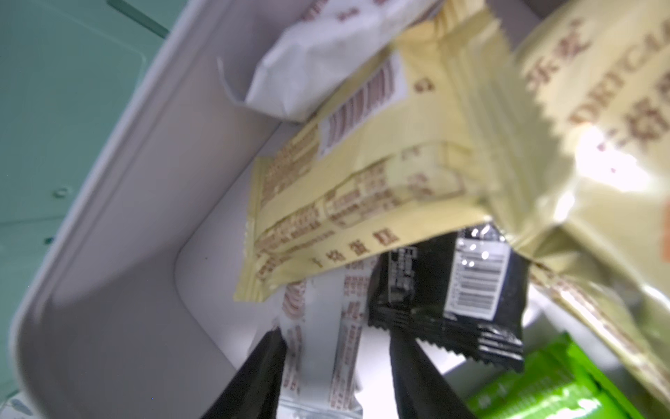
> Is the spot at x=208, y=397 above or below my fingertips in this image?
below
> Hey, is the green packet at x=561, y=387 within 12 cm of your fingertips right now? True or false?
true
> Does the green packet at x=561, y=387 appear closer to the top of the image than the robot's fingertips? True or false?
false
